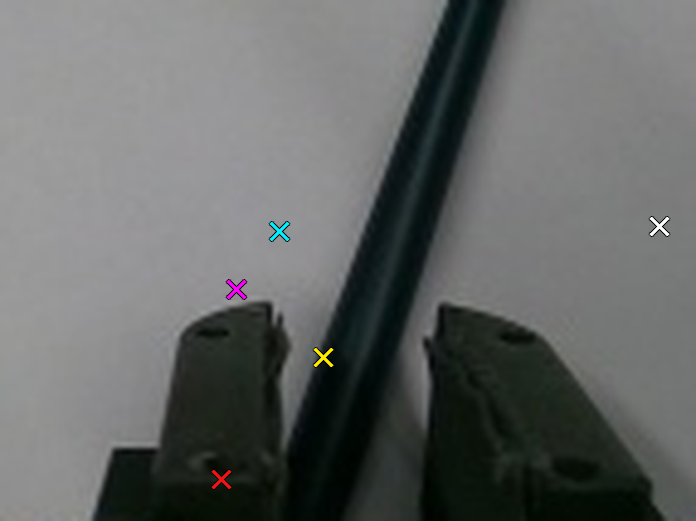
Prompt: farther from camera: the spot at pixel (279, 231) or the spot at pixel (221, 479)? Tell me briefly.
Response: The spot at pixel (279, 231), it's more distant.

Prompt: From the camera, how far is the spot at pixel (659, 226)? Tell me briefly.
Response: Looks like 122 mm.

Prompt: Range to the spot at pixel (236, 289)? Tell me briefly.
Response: Maybe 121 mm.

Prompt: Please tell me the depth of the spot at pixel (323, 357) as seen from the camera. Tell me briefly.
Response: 117 mm, roughly.

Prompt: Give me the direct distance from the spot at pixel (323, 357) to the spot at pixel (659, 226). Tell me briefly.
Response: I get 40 mm.

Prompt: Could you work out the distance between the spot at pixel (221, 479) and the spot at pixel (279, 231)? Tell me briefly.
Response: It comes to 56 mm.

